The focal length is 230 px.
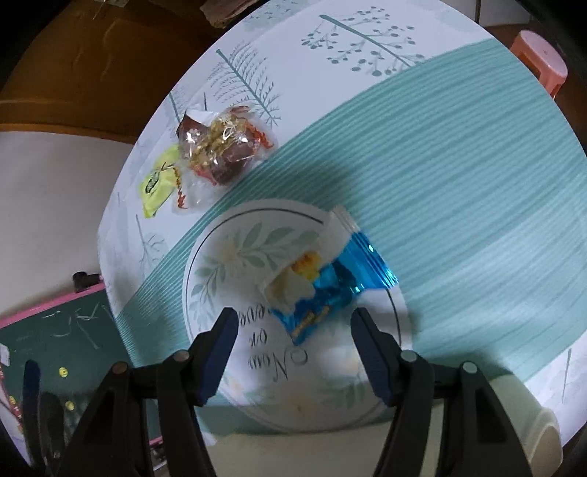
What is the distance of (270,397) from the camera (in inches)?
6.40

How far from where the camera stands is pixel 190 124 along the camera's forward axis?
0.484 feet

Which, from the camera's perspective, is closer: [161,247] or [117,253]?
[161,247]

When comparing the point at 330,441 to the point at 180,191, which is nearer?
the point at 330,441

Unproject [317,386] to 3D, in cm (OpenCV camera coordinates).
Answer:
(1.7, 9.7, 14.1)

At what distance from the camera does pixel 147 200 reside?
197 millimetres

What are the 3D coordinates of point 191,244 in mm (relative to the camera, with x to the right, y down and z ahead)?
(-92, -7, 187)

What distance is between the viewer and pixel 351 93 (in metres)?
0.115

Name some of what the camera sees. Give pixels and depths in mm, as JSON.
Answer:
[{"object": "yellow-green packet", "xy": [157, 187], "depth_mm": 186}, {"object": "tablecloth", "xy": [458, 165], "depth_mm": 92}]

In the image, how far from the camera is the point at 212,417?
0.211m

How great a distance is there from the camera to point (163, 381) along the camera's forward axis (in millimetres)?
57

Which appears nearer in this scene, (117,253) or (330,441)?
(330,441)

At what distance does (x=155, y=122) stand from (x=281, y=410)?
360 mm

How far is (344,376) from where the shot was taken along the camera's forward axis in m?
0.132

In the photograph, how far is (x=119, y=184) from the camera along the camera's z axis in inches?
10.79

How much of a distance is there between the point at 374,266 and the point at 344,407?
110 mm

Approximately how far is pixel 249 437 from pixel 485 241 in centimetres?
27.0

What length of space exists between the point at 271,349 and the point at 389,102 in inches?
7.39
